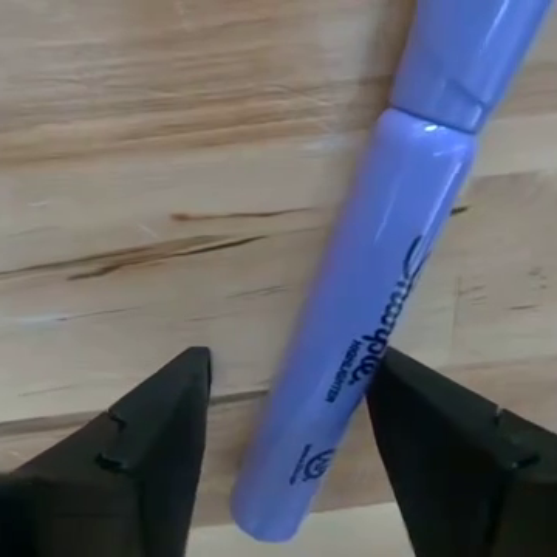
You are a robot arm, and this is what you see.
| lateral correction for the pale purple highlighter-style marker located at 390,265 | right |
